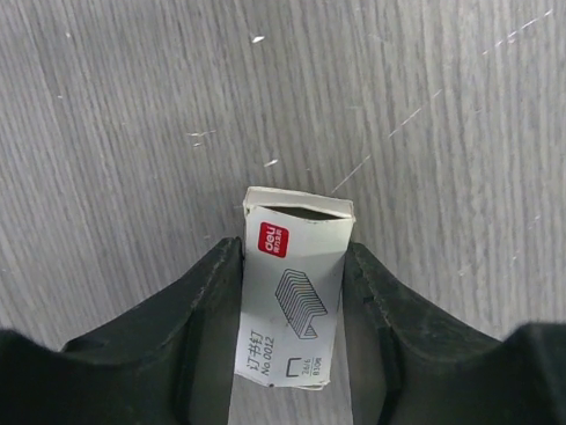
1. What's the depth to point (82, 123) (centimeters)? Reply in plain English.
Estimated at 14.7 cm.
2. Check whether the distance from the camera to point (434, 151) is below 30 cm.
Yes
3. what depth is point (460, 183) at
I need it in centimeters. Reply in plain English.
14.1 cm, roughly.
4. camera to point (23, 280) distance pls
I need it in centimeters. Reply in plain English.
16.8 cm from the camera.
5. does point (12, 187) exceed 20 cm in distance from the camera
No
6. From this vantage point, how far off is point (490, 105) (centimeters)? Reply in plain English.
Looks like 13.3 cm.
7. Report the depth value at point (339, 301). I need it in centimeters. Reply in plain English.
Looks like 14.2 cm.
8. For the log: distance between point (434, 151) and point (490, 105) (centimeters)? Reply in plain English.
I get 1.9 cm.
